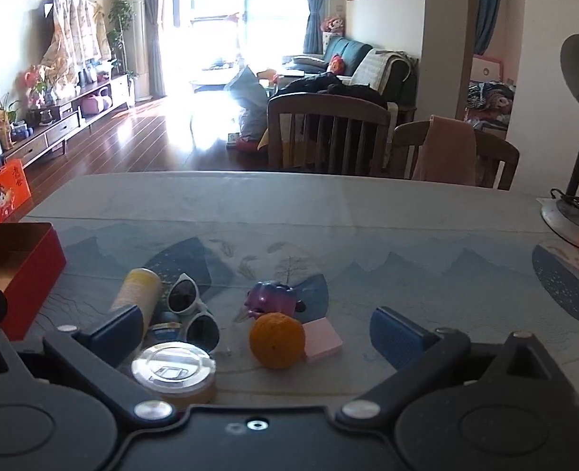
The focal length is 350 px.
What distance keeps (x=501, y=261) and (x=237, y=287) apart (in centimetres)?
40.6

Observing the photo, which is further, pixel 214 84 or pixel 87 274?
pixel 214 84

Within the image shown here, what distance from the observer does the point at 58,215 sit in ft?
1.785

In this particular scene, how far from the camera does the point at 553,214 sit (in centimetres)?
58.8

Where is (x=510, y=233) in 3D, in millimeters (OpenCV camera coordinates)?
(408, -2, 557)

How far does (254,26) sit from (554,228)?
4.771 meters

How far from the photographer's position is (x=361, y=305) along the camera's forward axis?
1.346ft

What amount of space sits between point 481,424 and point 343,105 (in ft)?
4.222

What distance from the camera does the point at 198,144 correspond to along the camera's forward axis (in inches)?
119.57

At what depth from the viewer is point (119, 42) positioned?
11.924 ft

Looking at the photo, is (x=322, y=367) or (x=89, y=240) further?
(x=89, y=240)

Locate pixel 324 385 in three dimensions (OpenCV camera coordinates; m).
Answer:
(0.035, 0.143, 0.317)

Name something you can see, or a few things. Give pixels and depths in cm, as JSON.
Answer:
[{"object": "purple toy", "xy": [270, 298], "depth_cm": 35.1}, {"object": "orange ball", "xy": [277, 340], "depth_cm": 31.1}, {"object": "round metal-lidded tin", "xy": [172, 372], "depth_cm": 27.6}, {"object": "yellow-white bottle", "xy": [138, 288], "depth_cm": 35.2}, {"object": "pink block", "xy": [322, 339], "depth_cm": 35.5}]

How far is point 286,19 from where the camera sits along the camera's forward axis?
13.786 ft

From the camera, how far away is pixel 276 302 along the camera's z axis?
350mm

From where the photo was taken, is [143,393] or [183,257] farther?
[183,257]

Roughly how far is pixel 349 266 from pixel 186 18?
196.26 inches

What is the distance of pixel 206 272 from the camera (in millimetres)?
447
